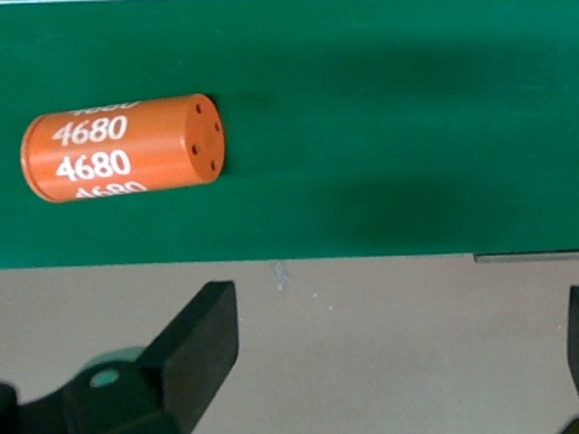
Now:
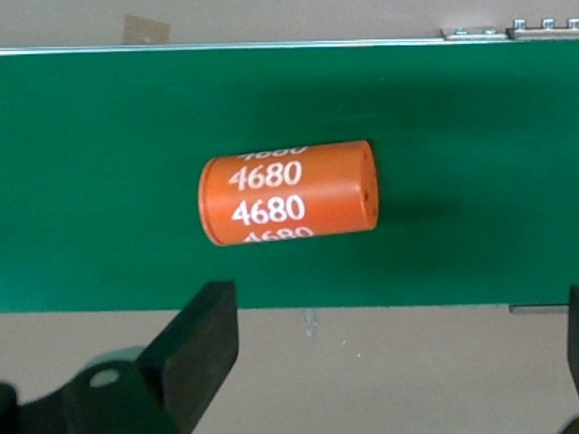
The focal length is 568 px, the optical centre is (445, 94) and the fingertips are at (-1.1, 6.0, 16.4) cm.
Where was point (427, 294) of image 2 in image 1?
[394, 245]
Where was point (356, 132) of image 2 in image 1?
[308, 84]
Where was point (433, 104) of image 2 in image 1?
[390, 54]
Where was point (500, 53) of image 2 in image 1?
[460, 0]
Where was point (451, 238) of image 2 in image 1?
[411, 191]
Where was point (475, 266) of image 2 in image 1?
[438, 217]
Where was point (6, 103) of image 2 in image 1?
out of view
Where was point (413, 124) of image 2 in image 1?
[369, 75]
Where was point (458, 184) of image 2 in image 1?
[416, 136]
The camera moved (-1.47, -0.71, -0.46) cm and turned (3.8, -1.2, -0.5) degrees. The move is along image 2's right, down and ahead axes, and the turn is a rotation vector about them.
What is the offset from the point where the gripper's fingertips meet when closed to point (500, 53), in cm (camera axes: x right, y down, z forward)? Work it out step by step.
In image 1: (460, 0)
Lens distortion: small
With the camera's turn undone = (460, 0) rotated by (-3.8, 1.2, 0.5) degrees = (472, 38)
Parallax in x = 472 − 500 = -28 px
Pixels from centre = 472 − 445 = 27 px
Depth = (focal length × move right − pixels from centre × move ahead) / parallax = (568 × (-1.47) − 27 × (-0.46)) / (-28) = (-834.96 − (-12.42)) / (-28) = -822.54 / (-28) = 29.4 cm
Right of the camera = (x − centre x) × depth / focal length = (500 − 445) × 29.4 / 568 = 2.8 cm
Down from the camera = (y − centre y) × depth / focal length = (53 − 94) × 29.4 / 568 = -2.1 cm
From the fingertips = (right, down, depth) − fingertips = (2.8, -2.1, 29.4) − (-1.1, 6.0, 16.4) = (3.9, -8.1, 13.0) cm
Is that point where the fingertips would close? no
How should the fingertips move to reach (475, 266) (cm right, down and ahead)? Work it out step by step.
In image 1: (438, 217)
Lens distortion: small
With the camera's turn undone = (438, 217) rotated by (-3.8, 1.2, 0.5) degrees = (449, 257)
Parallax in x = 449 − 475 = -26 px
Pixels from centre = 449 − 445 = 4 px
Depth = (focal length × move right − pixels from centre × move ahead) / parallax = (568 × (-1.47) − 4 × (-0.46)) / (-26) = (-834.96 − (-1.84)) / (-26) = -833.12 / (-26) = 32.0 cm
Right of the camera = (x − centre x) × depth / focal length = (475 − 445) × 32.0 / 568 = 1.7 cm
Down from the camera = (y − centre y) × depth / focal length = (266 − 94) × 32.0 / 568 = 9.7 cm
From the fingertips = (right, down, depth) − fingertips = (1.7, 9.7, 32.0) − (-1.1, 6.0, 16.4) = (2.8, 3.7, 15.6) cm
Is that point where the fingertips would close? no
